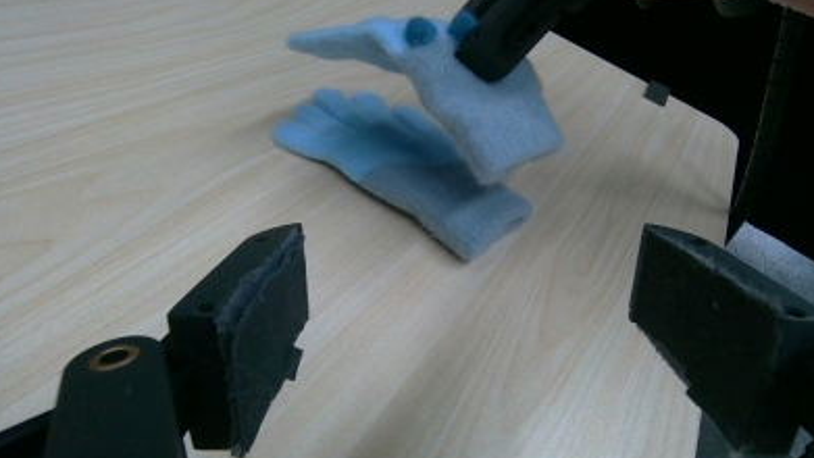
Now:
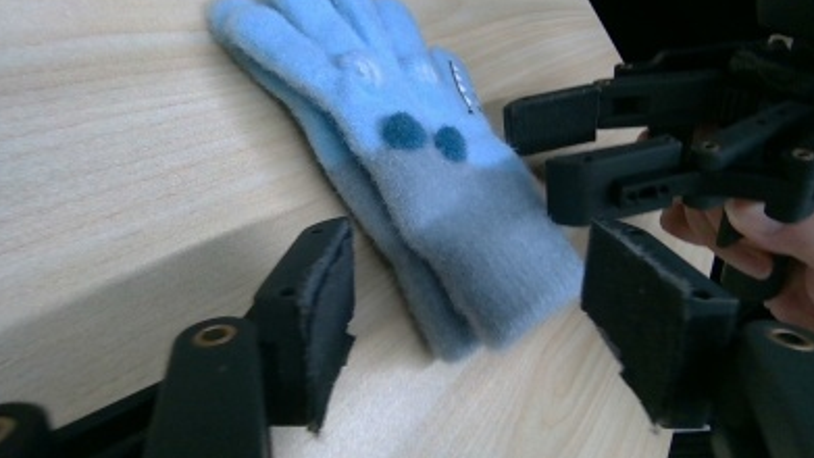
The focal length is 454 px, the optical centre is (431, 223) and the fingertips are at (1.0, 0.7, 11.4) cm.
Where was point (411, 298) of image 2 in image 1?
[433, 229]
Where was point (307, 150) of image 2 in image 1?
[345, 181]
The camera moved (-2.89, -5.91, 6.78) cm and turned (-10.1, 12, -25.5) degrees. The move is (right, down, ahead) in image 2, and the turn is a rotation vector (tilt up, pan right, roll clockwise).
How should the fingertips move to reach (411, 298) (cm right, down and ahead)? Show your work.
In image 1: (433, 229)
Lens distortion: small
Without the rotation = (433, 229) rotated by (10.1, -12, 25.5) degrees = (354, 129)
Disparity in y = 129 - 298 = -169 px
Pixels from centre = 129 - 223 = -94 px
Depth = (focal length · move down - pixels from centre · move ahead) / disparity = (454 · (-5.91) - (-94) · 6.78) / (-169) = (-2683.14 - (-637.32)) / (-169) = -2045.82 / (-169) = 12.1 cm
Right of the camera = (x - centre x) · depth / focal length = (411 - 431) · 12.1 / 454 = -0.5 cm
Down from the camera = (y - centre y) · depth / focal length = (298 - 223) · 12.1 / 454 = 2.0 cm
Offset = (right, down, depth) - fingertips = (-0.5, 2.0, 12.1) - (1.0, 0.7, 11.4) = (-1.5, 1.3, 0.7) cm
If I closed now, would that point be between the fingertips? maybe
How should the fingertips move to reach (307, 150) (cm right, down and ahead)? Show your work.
In image 1: (345, 181)
Lens distortion: small
Without the rotation = (345, 181) rotated by (10.1, -12, 25.5) degrees = (287, 36)
Disparity in y = 36 - 150 = -114 px
Pixels from centre = 36 - 223 = -187 px
Depth = (focal length · move down - pixels from centre · move ahead) / disparity = (454 · (-5.91) - (-187) · 6.78) / (-114) = (-2683.14 - (-1267.86)) / (-114) = -1415.28 / (-114) = 12.4 cm
Right of the camera = (x - centre x) · depth / focal length = (307 - 431) · 12.4 / 454 = -3.4 cm
Down from the camera = (y - centre y) · depth / focal length = (150 - 223) · 12.4 / 454 = -2.0 cm
Offset = (right, down, depth) - fingertips = (-3.4, -2.0, 12.4) - (1.0, 0.7, 11.4) = (-4.4, -2.7, 1.0) cm
If I closed now, would that point be between the fingertips? no
